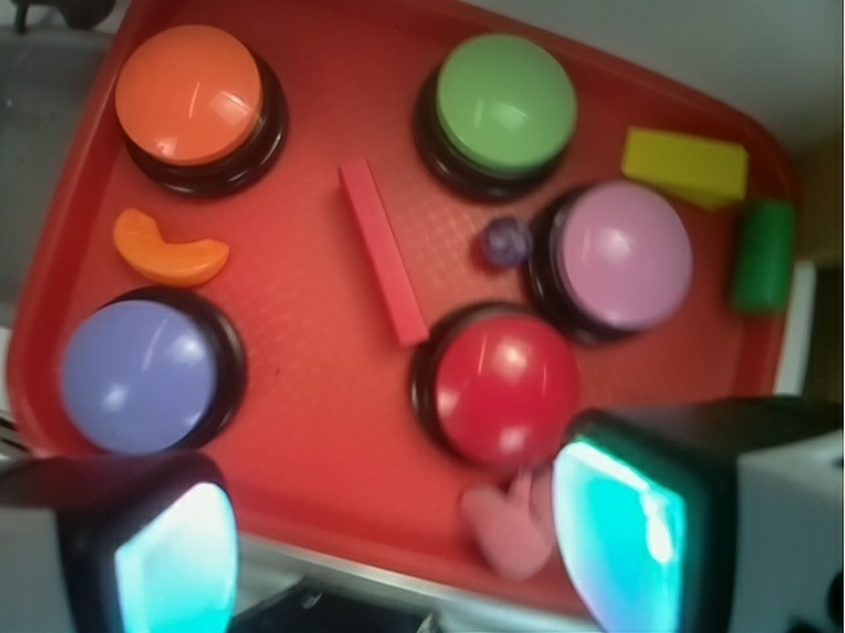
How wide is the red button at (506, 383), for grasping purposes in m?
Answer:
0.070
What's the distance to the red button at (506, 383) from the camera position in m?
Answer:
0.199
